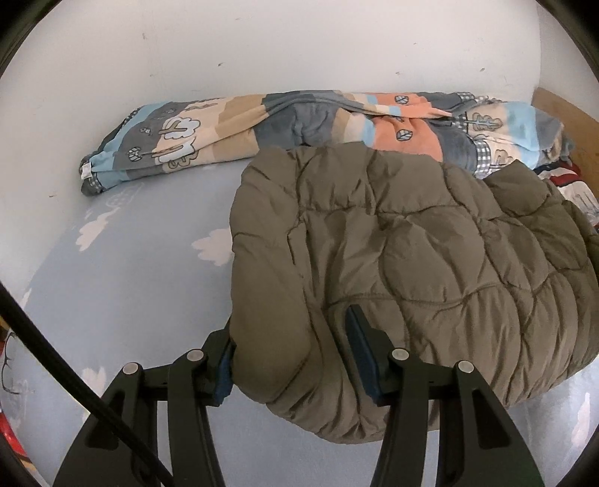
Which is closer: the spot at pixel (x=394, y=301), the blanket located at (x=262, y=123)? the spot at pixel (x=394, y=301)
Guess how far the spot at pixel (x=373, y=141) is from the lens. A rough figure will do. 445 mm
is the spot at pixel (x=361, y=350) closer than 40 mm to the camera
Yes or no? no
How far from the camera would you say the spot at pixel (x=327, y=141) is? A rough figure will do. 491 mm
